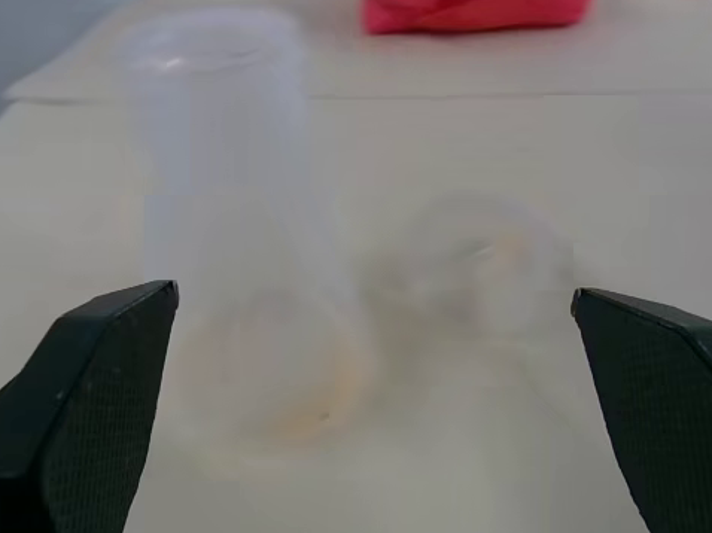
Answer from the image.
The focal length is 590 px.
If you measured straight from the spot at pixel (654, 392) to the spot at pixel (455, 297) with a ruler, what would you get? Measure in inches. Format: JSON
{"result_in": 7.0}
How far back from the spot at pixel (688, 471) is the spot at pixel (455, 297) along the optical axis? Measure in inches. Format: JSON
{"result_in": 7.3}
So how far away from us is the spot at pixel (654, 392) in this picture? Measure in inches. Format: JSON
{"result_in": 3.1}
Of the spot at pixel (106, 393) and the spot at pixel (593, 294), which lies nearer to the camera? Format: JSON
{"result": "spot at pixel (106, 393)"}
Say the depth of the spot at pixel (154, 405). Measure in inches. Format: JSON
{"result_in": 3.4}
how far between the spot at pixel (593, 294) and the spot at pixel (688, 471)
Measure in inches. Format: JSON
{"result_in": 1.4}
